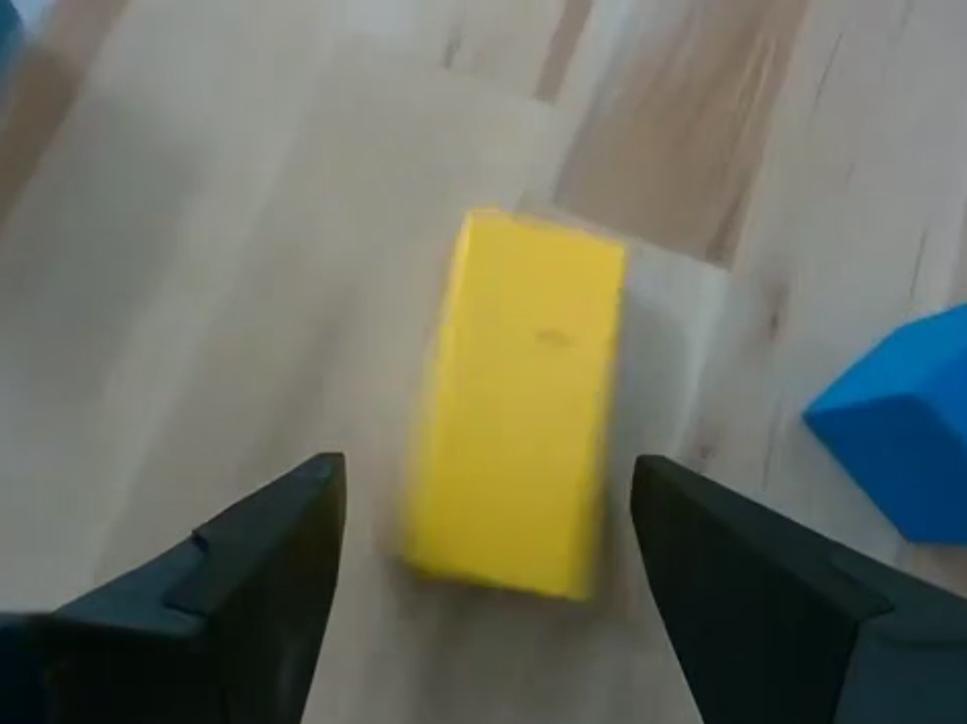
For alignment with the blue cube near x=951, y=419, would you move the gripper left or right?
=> right
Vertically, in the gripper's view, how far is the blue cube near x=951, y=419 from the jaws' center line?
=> up 0.6 inches
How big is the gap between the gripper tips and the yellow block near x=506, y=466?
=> 0.3 inches
